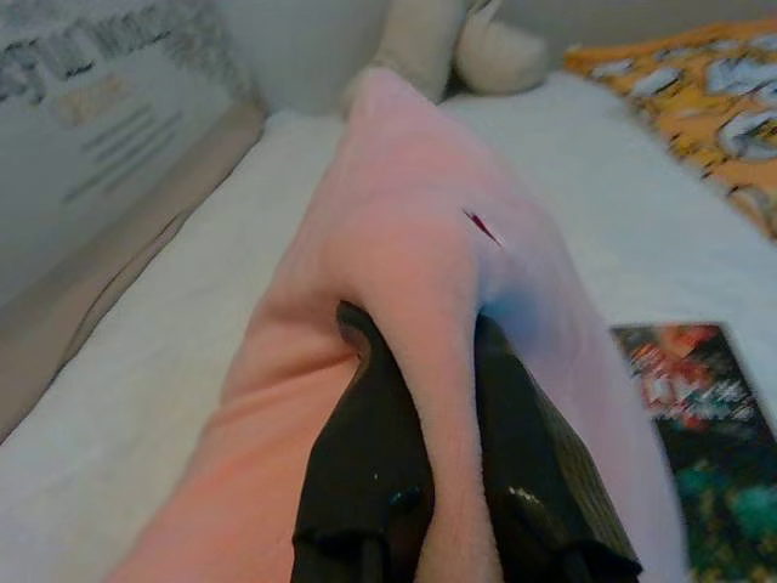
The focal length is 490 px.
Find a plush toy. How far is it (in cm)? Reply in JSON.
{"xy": [430, 35], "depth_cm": 105.7}
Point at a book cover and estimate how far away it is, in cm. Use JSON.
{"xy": [695, 389], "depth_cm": 34.7}
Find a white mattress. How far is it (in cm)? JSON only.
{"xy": [662, 252], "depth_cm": 51.3}
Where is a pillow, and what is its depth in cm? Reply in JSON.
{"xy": [130, 109], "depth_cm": 81.1}
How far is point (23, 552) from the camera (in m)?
0.36
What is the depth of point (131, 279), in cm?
67.7
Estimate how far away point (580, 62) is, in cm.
113.9
